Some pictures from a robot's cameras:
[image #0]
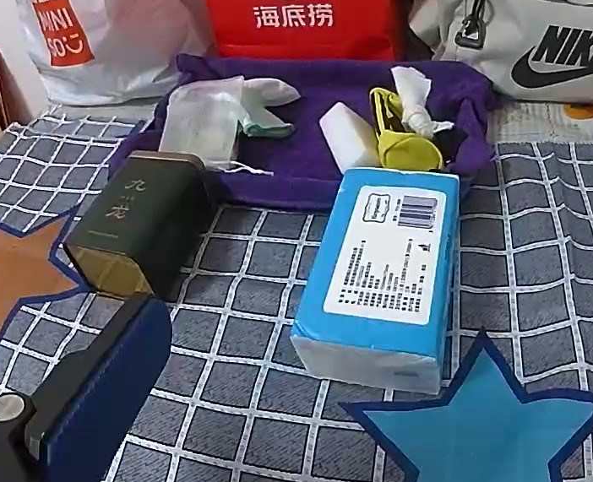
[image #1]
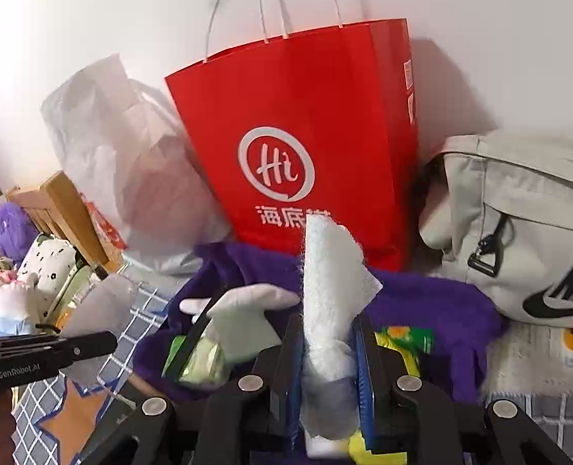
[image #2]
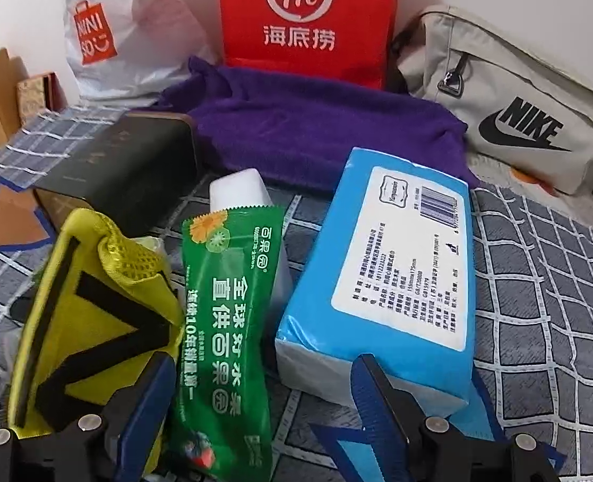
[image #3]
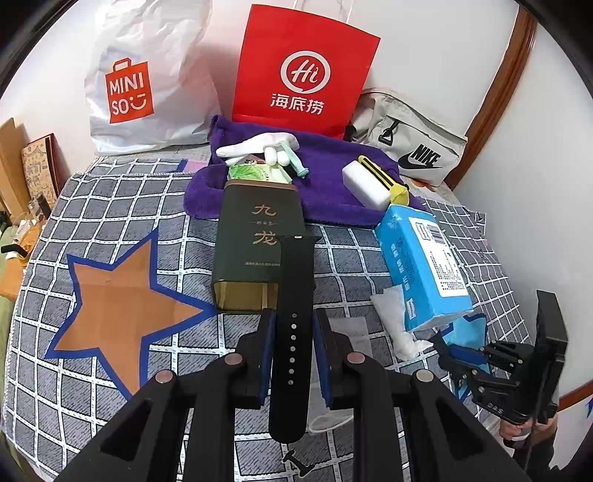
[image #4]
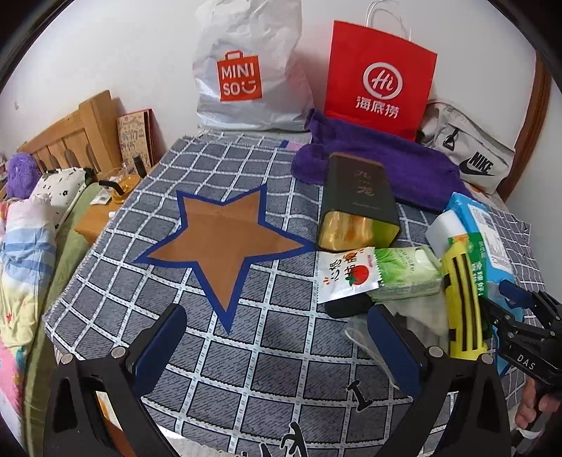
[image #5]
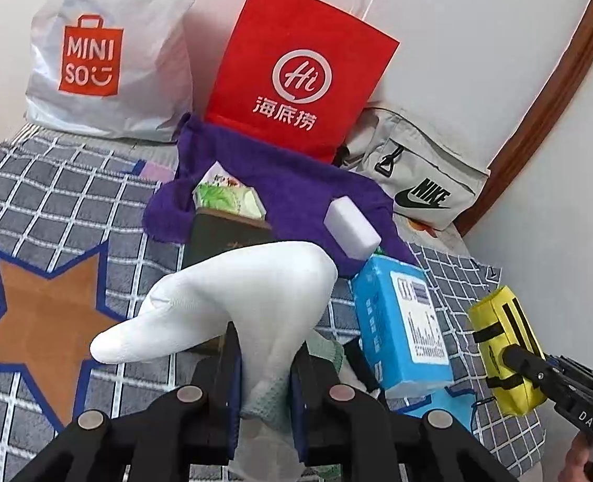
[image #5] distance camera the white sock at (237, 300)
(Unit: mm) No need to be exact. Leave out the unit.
111
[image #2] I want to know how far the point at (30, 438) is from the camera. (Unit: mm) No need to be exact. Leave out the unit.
50
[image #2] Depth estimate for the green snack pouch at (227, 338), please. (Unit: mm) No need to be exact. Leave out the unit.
124
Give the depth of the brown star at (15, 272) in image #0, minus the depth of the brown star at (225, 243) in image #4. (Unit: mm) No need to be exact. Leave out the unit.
227
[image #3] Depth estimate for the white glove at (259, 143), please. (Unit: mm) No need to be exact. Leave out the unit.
300
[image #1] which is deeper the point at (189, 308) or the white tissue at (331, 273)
point at (189, 308)
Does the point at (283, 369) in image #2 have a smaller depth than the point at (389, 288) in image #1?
Yes.
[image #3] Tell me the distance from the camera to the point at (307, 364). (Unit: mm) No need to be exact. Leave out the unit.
108
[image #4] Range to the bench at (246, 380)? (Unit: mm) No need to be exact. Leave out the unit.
149
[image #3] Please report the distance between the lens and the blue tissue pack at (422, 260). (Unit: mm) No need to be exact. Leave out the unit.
227
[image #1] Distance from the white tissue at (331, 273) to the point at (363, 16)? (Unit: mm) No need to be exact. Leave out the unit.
300
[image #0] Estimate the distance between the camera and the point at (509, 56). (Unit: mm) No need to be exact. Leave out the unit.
491
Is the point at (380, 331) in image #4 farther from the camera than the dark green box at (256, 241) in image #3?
No.
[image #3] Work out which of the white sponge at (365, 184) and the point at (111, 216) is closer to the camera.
point at (111, 216)
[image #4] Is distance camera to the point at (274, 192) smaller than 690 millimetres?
Yes.
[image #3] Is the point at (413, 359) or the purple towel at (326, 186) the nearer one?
point at (413, 359)
